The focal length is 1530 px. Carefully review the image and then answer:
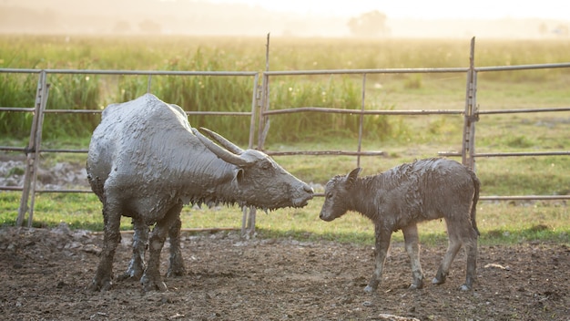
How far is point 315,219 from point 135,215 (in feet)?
21.7

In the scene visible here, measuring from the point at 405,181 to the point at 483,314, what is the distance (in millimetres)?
1972

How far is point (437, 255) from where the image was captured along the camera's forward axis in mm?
16561

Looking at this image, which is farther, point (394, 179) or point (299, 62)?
point (299, 62)

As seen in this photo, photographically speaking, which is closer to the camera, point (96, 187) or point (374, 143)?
point (96, 187)

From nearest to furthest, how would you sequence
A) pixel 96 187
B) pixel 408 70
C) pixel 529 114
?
pixel 96 187
pixel 408 70
pixel 529 114

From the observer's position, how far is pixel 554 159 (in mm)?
25628

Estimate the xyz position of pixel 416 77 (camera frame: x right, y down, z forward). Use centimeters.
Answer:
(368, -231, 4279)

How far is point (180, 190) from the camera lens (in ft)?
43.7

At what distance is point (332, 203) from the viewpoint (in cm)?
1414

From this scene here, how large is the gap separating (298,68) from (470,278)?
35.9 metres

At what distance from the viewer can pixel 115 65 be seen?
47.2 m

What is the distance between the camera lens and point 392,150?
87.4ft

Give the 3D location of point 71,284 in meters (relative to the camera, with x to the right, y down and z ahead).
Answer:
(-2.01, 1.16, 14.40)

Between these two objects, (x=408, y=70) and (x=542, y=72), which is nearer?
(x=408, y=70)

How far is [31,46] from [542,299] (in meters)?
45.5

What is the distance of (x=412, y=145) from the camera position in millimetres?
27816

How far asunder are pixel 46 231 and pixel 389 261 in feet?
14.2

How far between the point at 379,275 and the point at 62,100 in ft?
49.9

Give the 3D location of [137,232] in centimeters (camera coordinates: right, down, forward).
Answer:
(-145, 71, 1496)

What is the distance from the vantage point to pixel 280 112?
18606mm

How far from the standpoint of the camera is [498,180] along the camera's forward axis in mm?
23254

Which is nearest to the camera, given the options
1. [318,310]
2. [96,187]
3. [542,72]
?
[318,310]
